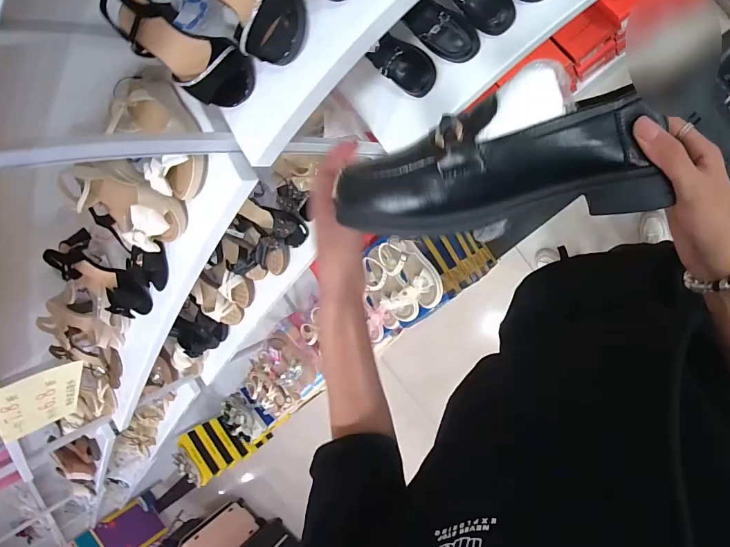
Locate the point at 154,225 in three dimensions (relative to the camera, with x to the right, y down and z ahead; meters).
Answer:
(-0.321, -0.068, 0.583)

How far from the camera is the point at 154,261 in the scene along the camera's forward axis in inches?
26.09

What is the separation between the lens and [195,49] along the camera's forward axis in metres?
0.45

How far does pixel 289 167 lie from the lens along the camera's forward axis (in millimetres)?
939

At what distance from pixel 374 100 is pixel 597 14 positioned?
59.4cm

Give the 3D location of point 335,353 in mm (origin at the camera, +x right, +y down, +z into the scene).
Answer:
(-32, 79, 426)

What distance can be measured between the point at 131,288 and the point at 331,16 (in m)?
0.56

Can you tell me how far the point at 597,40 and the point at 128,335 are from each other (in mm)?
1331

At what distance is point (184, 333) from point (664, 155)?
1252 millimetres

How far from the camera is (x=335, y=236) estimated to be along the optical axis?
0.40 m

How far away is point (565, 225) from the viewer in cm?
132.1

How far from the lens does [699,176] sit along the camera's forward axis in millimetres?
197

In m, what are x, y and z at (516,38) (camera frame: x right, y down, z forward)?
(0.260, -0.446, 0.677)

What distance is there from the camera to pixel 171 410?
1.53 meters

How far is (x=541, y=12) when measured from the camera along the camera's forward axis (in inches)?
25.01

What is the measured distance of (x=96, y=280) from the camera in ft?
2.44
